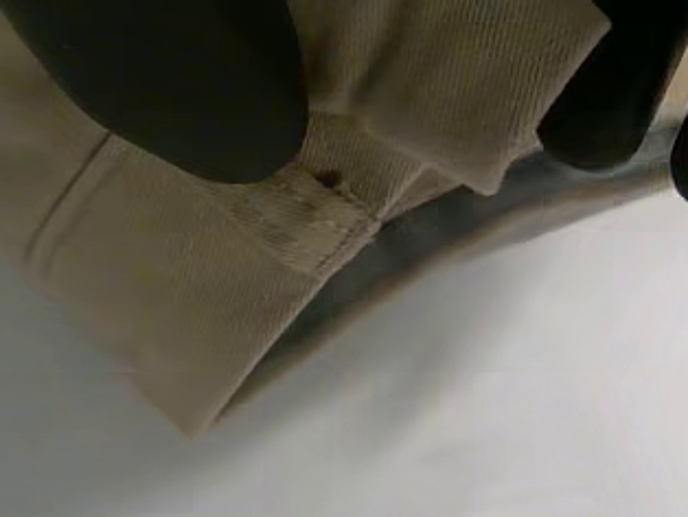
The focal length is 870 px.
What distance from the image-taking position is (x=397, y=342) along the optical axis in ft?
0.700

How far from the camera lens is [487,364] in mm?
225

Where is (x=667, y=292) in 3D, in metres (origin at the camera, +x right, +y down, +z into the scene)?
(0.106, 0.011, 0.273)

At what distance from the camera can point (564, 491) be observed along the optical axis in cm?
22.1

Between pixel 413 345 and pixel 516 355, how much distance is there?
3.3 centimetres

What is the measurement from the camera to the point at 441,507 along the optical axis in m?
0.202

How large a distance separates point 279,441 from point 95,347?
42mm

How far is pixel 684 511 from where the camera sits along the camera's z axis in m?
0.239

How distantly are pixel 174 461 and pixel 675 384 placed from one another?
15.7cm

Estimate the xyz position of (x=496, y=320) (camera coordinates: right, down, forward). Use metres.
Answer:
(0.041, 0.017, 0.232)

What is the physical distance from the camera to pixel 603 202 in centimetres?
27.4

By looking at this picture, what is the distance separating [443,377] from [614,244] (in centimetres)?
8.8

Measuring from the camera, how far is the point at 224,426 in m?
0.185

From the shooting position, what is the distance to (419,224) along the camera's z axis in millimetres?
231

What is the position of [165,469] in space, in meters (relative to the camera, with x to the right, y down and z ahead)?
(-0.033, 0.040, 0.175)

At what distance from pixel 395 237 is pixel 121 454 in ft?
0.285

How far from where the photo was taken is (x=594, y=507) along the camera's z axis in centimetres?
22.4

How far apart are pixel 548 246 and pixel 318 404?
3.71 inches
